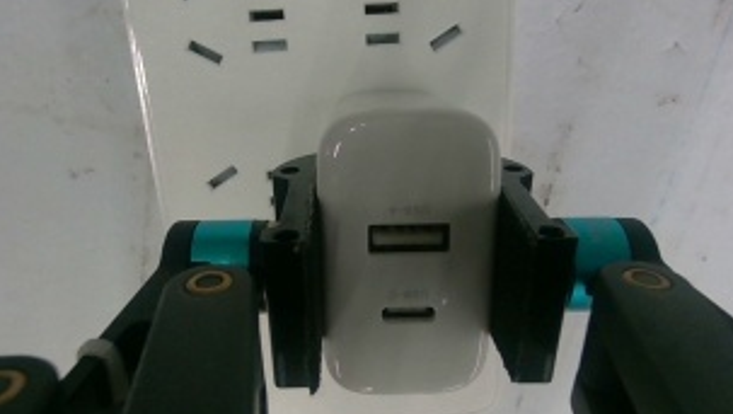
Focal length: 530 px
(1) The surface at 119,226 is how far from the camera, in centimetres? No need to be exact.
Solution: 16
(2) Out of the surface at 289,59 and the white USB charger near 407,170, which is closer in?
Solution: white USB charger near 407,170
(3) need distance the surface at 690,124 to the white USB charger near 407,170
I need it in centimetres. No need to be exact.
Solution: 13
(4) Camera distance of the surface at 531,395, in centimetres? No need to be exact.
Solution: 19
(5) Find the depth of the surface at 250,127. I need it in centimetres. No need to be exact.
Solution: 12
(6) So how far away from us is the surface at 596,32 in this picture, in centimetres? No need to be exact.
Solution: 15
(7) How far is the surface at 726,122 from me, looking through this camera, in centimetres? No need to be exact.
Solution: 17
